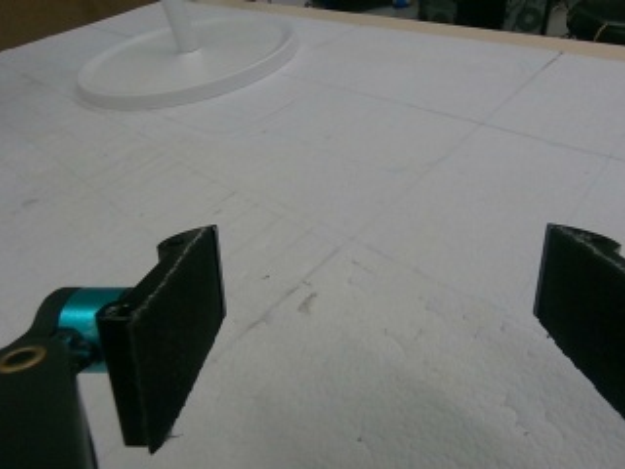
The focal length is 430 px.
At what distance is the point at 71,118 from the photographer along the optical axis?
0.360m

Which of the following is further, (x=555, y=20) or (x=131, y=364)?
(x=555, y=20)

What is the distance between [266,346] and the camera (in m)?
0.159

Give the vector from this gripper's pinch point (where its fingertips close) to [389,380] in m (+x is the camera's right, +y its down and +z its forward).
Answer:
(0.011, 0.042, 0.029)

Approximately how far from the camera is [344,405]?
0.137m

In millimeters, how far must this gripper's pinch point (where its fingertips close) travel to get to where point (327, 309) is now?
61

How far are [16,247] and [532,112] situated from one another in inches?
12.01

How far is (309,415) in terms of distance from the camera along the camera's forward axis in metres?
0.136

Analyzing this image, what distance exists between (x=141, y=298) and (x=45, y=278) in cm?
17.0

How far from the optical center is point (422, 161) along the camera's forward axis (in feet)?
0.764

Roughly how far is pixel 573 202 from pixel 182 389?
7.35 inches

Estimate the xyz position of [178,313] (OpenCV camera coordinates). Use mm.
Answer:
(-25, 15, 81)

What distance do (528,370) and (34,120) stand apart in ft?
1.347

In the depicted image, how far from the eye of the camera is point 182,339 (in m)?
0.082

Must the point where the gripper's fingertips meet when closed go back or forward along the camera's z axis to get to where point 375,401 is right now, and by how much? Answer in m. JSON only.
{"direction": "forward", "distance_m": 0.024}

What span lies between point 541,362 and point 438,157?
0.130 meters

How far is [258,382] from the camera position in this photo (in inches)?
5.85

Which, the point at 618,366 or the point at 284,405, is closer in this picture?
the point at 618,366

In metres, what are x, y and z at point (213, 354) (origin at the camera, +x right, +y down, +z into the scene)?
(-0.036, 0.045, 0.160)

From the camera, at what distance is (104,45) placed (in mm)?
519

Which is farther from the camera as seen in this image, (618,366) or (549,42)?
(549,42)

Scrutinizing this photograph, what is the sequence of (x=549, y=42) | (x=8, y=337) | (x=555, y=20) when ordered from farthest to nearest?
(x=555, y=20) > (x=549, y=42) > (x=8, y=337)

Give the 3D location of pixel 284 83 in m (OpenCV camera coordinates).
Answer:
(-0.022, -0.123, 0.347)

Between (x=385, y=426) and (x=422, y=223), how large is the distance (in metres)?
0.096

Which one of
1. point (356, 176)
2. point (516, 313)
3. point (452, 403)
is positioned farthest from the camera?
point (356, 176)

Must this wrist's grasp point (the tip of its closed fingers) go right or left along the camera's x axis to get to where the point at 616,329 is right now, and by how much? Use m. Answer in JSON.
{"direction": "right", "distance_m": 0.040}

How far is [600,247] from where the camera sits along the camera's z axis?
0.262 ft
